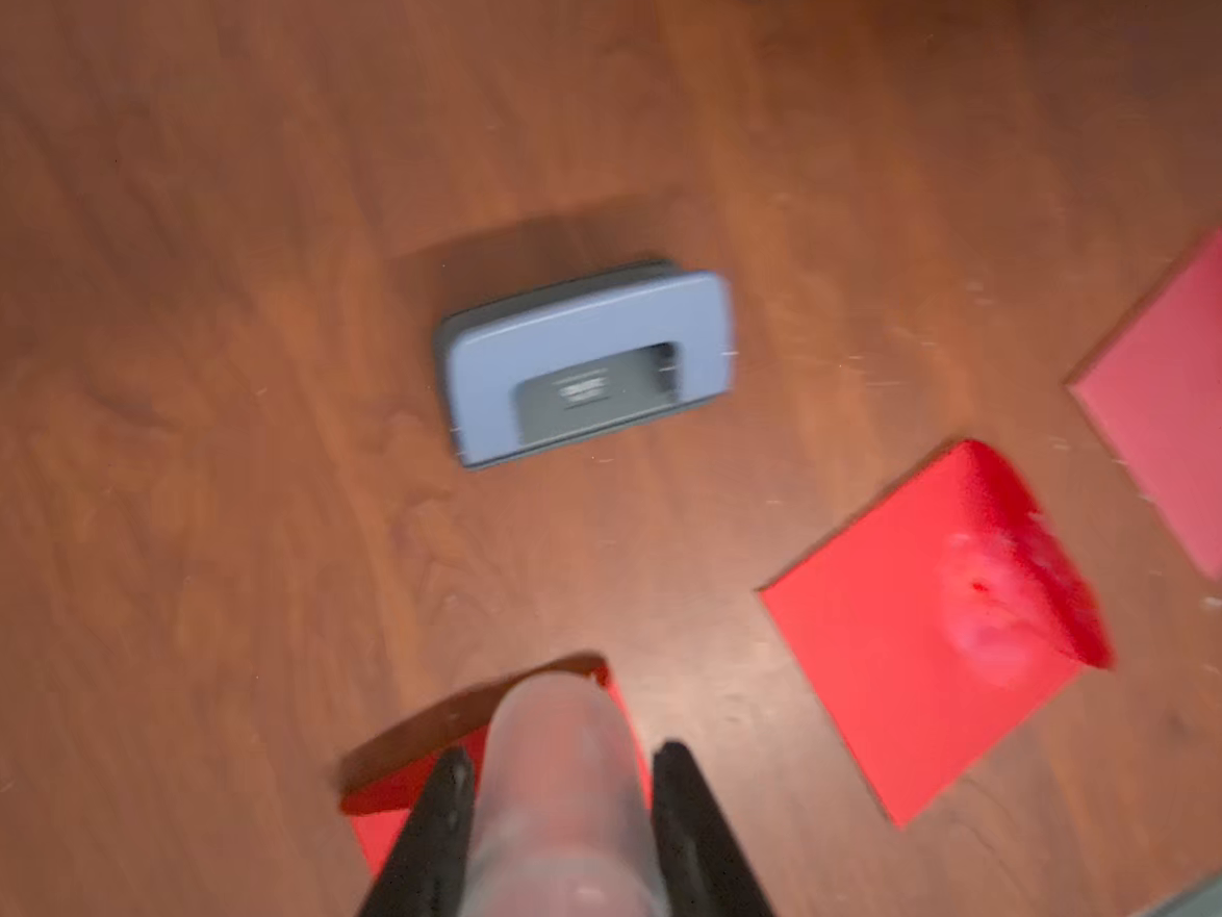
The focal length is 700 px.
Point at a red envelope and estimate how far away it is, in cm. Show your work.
Pixel: (940, 621)
Edge pixels: (827, 710), (1055, 540)
Size in pixels = √((1055 − 827)² + (710 − 540)²) = 284 px
Physical size ≈ 11.6 cm
Distance from the camera = focal length × physical size ÷ size in pixels = 700 × 11.6 ÷ 284 = 28.6 cm
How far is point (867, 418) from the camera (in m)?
0.308
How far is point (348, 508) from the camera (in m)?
0.278
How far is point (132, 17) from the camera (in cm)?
27.5
